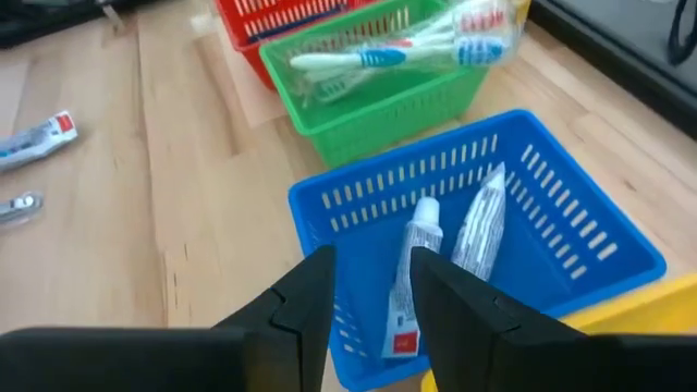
Between point <259, 184> and point <96, 83>, which is nearer the lens? Point <259, 184>.
closer one? point <141, 199> / point <320, 323> Point <320, 323>.
What's the straight distance from point <96, 83> over to point <259, 184>, in centimetres? Roughly 26.1 cm.
Compute the depth difference, point <182, 232> minus point <535, 248>. In centimetres, please. Roughly 4.6 cm.
